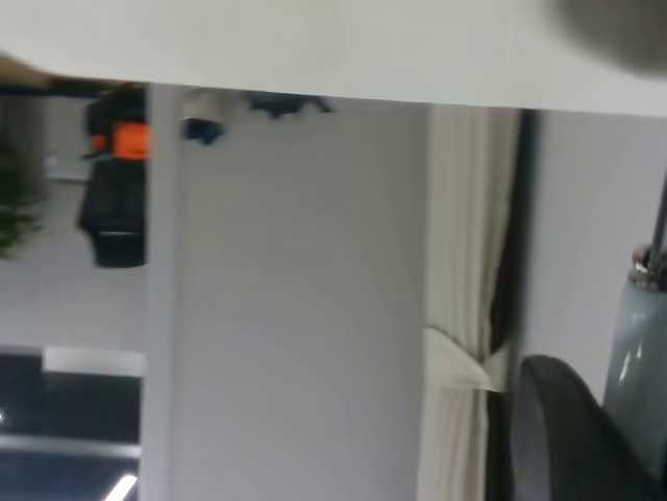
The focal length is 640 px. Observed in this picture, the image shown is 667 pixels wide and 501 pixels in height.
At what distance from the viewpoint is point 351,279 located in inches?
58.87

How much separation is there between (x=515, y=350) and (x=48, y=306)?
5959 mm

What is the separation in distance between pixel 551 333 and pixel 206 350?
0.844 m

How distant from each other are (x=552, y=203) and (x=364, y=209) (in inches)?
21.73

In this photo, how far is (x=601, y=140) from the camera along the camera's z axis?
855 millimetres

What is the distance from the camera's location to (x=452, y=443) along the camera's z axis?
3.866ft

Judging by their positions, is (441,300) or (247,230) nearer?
(441,300)

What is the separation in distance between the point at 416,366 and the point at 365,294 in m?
0.212

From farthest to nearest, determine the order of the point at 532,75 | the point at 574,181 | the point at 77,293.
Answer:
the point at 77,293 → the point at 574,181 → the point at 532,75

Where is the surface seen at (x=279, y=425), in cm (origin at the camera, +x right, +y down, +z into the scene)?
(-14.5, 40.1, 153.4)

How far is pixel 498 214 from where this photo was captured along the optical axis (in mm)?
1097

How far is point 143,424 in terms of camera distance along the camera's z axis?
153.4cm

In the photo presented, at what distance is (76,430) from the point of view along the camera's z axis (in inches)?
250.94

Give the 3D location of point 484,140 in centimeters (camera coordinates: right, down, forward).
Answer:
(24.2, -19.9, 108.1)

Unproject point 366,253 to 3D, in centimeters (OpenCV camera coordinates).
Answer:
(6.0, -1.2, 148.8)

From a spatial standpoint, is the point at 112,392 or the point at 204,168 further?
the point at 112,392

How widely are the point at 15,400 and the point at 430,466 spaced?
20.623 feet

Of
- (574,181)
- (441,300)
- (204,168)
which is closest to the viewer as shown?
(574,181)

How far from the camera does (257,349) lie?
151.7cm

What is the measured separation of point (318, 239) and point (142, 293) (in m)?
4.982

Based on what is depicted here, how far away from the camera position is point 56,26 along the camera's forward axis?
1.400 ft

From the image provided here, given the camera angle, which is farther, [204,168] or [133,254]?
[133,254]

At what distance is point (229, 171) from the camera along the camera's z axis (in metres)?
1.477
